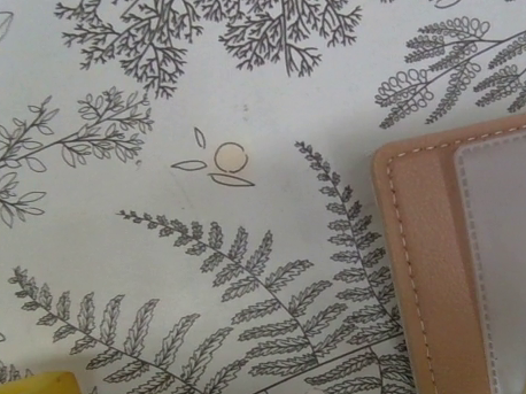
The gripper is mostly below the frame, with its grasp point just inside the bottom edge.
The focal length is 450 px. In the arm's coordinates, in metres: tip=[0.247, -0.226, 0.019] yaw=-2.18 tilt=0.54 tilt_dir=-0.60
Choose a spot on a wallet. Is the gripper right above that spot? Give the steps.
Wallet: at (521, 218)
Going straight down, the gripper lands at: (303, 382)
Gap right in the picture ≈ 0.049 m
Gap up in the picture ≈ 0.035 m
Picture right, in the arm's axes = (cos(yaw), sin(yaw)) = (cos(-2.18), sin(-2.18)) = (-0.572, -0.820)
Picture up, in the arm's axes = (-sin(yaw), cos(yaw)) = (0.820, -0.572)
Move = gap right * picture right + gap up * picture up = 0.049 * (-0.572, -0.820) + 0.035 * (0.820, -0.572) = (0.001, -0.060) m
Goal = tip + move = (0.247, -0.226) + (0.001, -0.060) = (0.248, -0.286) m
Length of the move = sqrt(0.001^2 + (-0.060)^2) = 0.060 m
Lined up (within 0.02 m)? 0.060 >= 0.02, so no
